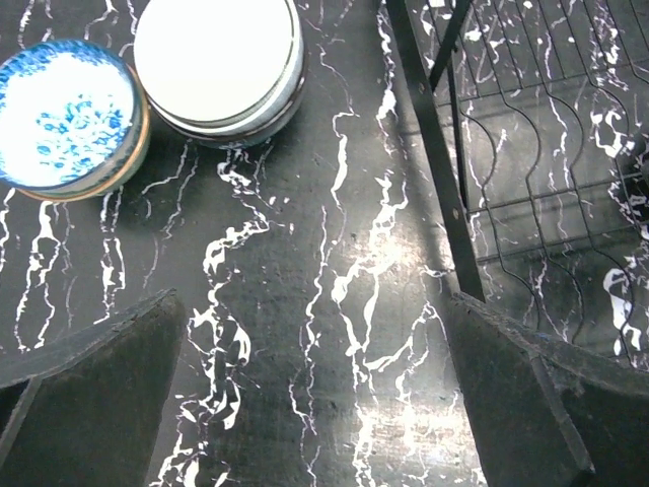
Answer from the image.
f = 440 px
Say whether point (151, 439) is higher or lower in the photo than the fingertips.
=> lower
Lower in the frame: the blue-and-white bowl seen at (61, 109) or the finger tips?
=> the finger tips
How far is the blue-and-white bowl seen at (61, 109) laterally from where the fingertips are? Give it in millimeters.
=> left: 200mm
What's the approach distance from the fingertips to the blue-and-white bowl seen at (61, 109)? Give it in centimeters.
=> about 21.8cm
